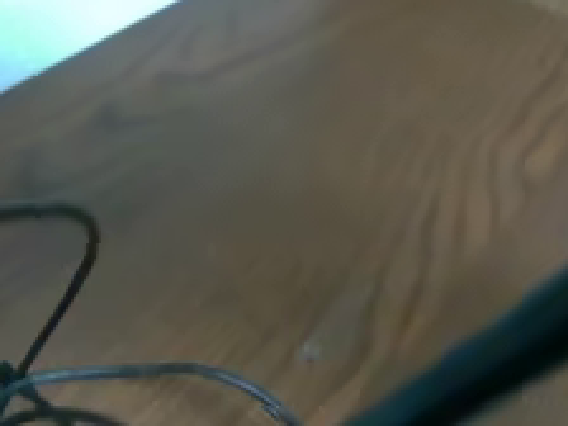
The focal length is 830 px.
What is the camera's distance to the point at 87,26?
2.155 feet

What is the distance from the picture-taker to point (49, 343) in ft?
1.501

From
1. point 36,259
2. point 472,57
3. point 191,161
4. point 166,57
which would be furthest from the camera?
point 472,57

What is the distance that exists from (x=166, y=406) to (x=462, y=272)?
231 mm

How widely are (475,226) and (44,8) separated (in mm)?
354

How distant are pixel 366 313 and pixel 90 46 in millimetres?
331

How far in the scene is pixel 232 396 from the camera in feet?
1.497

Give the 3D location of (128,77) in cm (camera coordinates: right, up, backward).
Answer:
(-12.7, 11.0, -65.7)

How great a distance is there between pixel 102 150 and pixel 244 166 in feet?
0.340

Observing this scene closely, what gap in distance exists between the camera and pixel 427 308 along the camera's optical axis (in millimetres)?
537

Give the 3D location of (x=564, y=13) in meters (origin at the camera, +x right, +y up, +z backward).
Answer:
(0.283, 0.204, -0.872)

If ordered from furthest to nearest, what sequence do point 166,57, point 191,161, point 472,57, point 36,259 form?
point 472,57
point 166,57
point 191,161
point 36,259

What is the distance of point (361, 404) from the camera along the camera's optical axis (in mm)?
471

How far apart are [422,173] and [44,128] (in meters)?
0.285

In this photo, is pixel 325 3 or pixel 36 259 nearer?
pixel 36 259

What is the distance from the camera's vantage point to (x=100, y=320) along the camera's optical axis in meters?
0.475

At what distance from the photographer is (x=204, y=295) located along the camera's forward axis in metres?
0.506

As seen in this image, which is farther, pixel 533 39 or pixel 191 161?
pixel 533 39

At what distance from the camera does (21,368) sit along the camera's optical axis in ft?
1.447

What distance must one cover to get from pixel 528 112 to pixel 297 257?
294 mm

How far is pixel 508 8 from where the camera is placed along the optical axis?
0.871 meters

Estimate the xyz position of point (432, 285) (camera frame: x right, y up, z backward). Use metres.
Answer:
(0.095, -0.047, -0.552)

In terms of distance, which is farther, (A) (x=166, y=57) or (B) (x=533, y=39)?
(B) (x=533, y=39)
